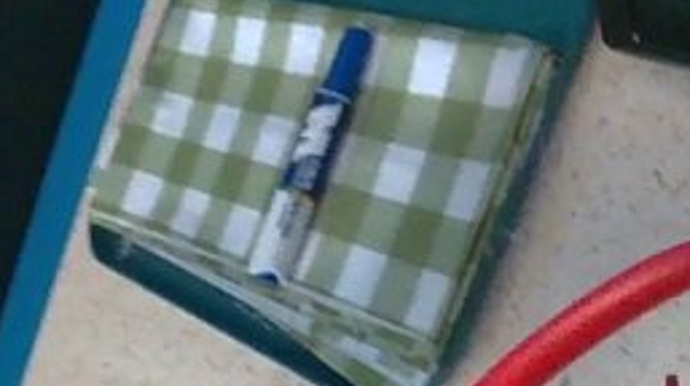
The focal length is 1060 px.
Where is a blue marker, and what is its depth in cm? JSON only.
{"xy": [293, 205], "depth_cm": 50.2}
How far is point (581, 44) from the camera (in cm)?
42.4
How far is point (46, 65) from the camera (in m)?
0.736
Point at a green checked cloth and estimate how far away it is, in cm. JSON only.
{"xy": [455, 97], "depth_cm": 46.4}
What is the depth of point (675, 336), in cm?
37.6
